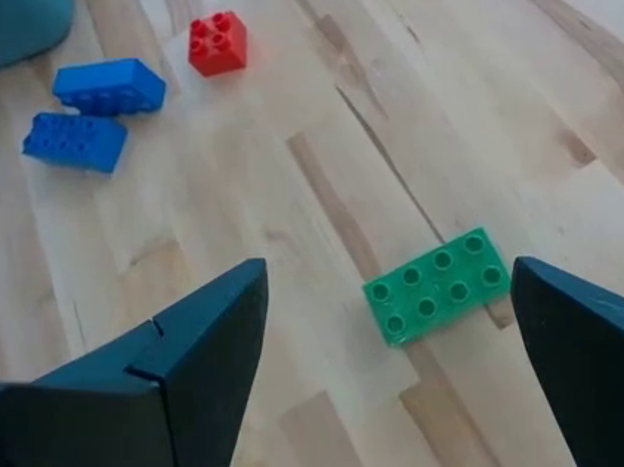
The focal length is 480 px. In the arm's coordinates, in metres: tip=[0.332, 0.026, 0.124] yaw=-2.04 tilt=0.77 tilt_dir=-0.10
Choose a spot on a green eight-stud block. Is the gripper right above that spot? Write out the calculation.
Green eight-stud block: pixel (444, 284)
Going straight down, the gripper lands at: (472, 331)
Offset right in the picture ≈ -0.009 m
Offset up in the picture ≈ 0.020 m
Picture right, in the arm's axes = (cos(yaw), sin(yaw)) = (cos(-2.04), sin(-2.04)) = (-0.452, -0.892)
Picture up, in the arm's axes = (-sin(yaw), cos(yaw)) = (0.892, -0.452)
Move = offset right · picture right + offset up · picture up = -0.009 · (-0.452, -0.892) + 0.020 · (0.892, -0.452) = (0.022, -0.001) m
Goal = tip + move = (0.332, 0.026) + (0.022, -0.001) = (0.354, 0.025) m
Length of the move = √(0.022² + (-0.001)²) = 0.022 m
Lined up (within 0.02 m)? 0.022 ≥ 0.02, so no
